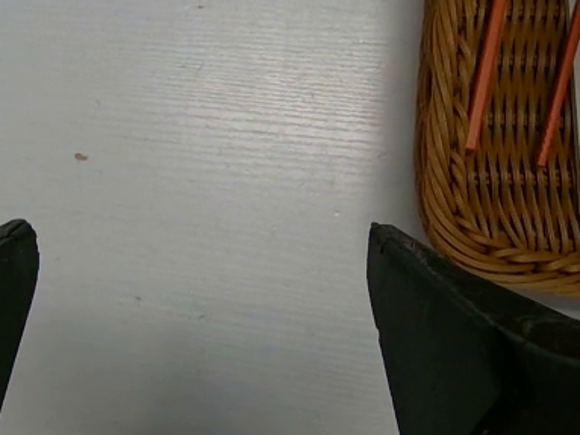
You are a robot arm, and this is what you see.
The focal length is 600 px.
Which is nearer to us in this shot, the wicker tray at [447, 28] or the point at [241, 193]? the wicker tray at [447, 28]
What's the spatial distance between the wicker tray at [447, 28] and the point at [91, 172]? 18.5 cm
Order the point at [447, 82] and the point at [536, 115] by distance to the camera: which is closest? the point at [447, 82]
